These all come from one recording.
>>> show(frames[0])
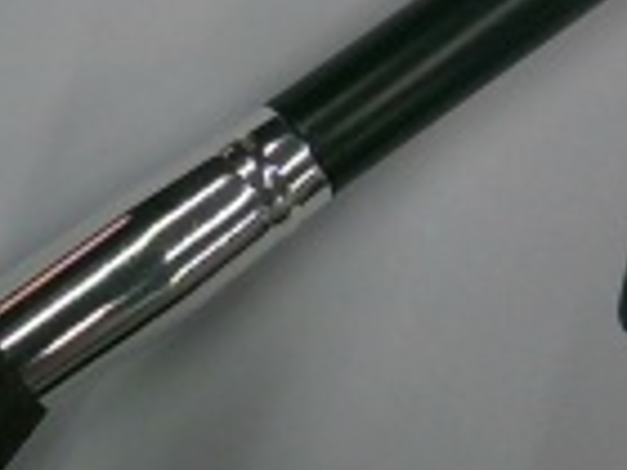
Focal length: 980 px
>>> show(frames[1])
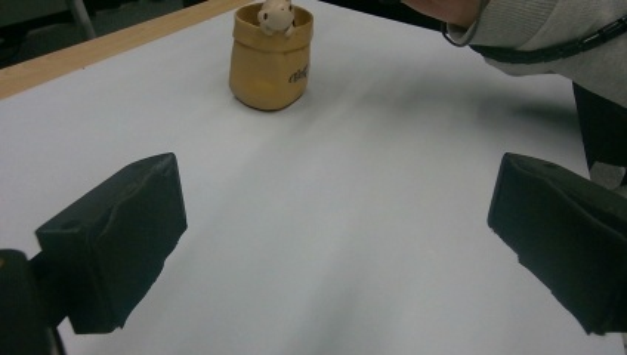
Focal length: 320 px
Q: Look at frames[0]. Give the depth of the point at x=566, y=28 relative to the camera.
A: Roughly 6.5 inches
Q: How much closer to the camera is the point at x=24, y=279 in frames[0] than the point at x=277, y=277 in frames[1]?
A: 2.5 inches
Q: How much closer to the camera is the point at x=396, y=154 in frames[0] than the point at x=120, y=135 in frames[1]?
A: 4.5 inches
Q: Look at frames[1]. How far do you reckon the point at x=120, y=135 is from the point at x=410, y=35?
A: Roughly 17.4 inches
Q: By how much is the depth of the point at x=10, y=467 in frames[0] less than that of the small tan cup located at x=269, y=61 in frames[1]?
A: 5.4 inches
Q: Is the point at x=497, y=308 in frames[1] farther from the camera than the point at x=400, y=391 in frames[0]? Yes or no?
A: Yes
